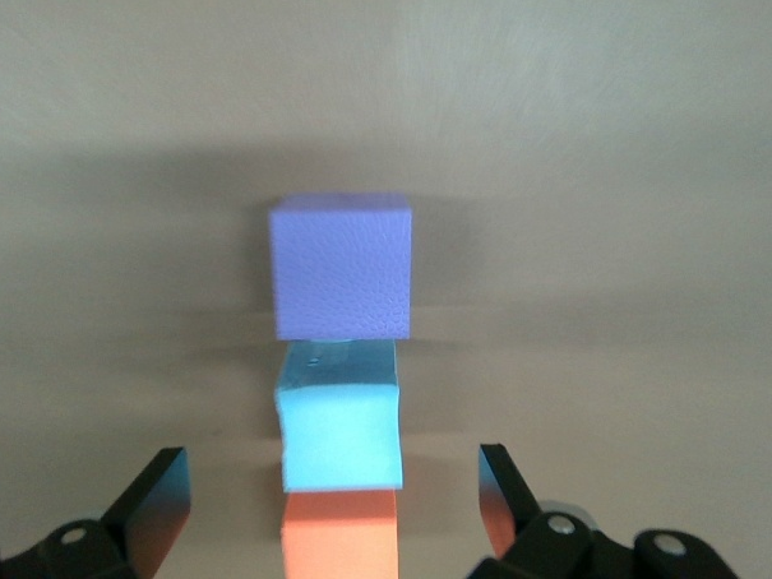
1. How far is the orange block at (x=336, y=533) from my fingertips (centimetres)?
Close to 12.9 cm.
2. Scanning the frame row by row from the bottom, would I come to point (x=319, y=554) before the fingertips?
Yes.
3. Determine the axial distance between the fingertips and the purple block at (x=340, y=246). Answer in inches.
It's 2.2 in.
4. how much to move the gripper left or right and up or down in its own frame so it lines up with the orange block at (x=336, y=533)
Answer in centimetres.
Shift 0.5 cm to the left and 9.1 cm down.
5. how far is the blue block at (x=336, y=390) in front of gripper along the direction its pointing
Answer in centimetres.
Around 4.5 cm to go.
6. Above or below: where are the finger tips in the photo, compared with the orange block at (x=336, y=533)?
The finger tips appear above the orange block at (x=336, y=533) in the photo.
